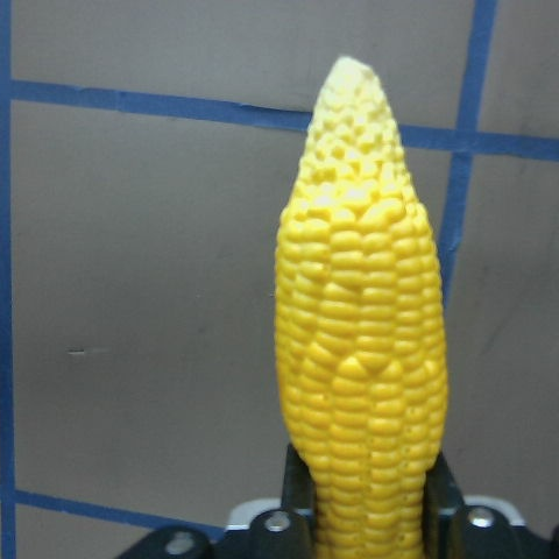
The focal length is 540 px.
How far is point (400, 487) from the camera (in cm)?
13.0
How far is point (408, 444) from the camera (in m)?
0.13
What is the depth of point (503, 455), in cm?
29.0
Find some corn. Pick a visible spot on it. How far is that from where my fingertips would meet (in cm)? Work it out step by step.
Where the fingertips would meet: pixel (361, 474), depth ~ 16.0 cm
Corn: pixel (359, 319), depth ~ 12.1 cm
Forward = object depth - fingertip depth = 12.1 - 16.0 = -3.9 cm
Right of the fingertips ~ -0.3 cm
Down from the fingertips ~ -4.9 cm
Straight-line distance = sqrt(forward**2 + right**2 + down**2) = sqrt((-3.9)**2 + (-0.3)**2 + (-4.9)**2) = 6.3 cm
